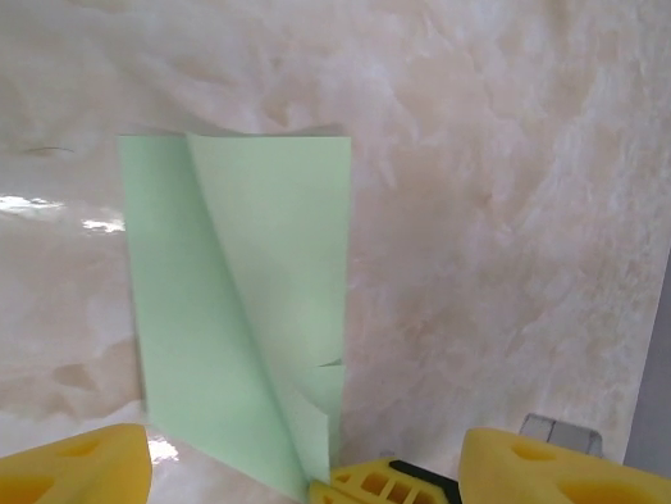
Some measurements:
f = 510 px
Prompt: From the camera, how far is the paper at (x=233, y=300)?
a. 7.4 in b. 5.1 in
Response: a

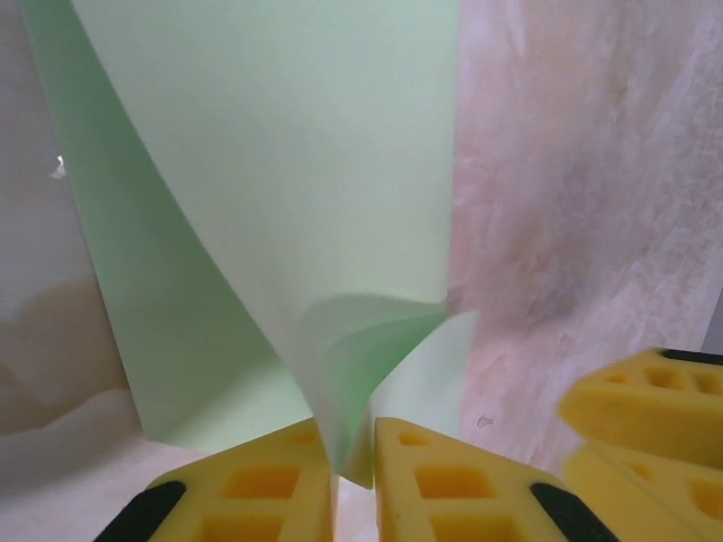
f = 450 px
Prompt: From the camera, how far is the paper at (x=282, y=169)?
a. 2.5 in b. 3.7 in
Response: b

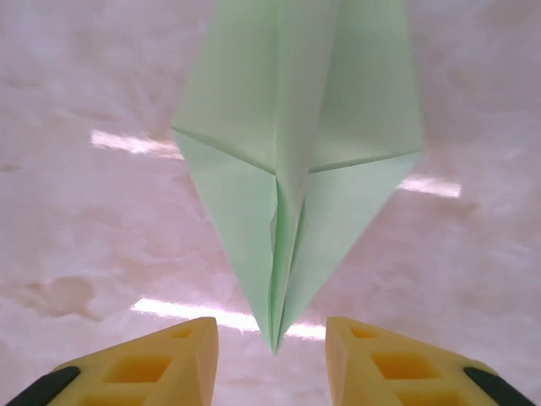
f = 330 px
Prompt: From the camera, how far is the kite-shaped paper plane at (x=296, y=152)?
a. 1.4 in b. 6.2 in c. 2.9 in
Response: b

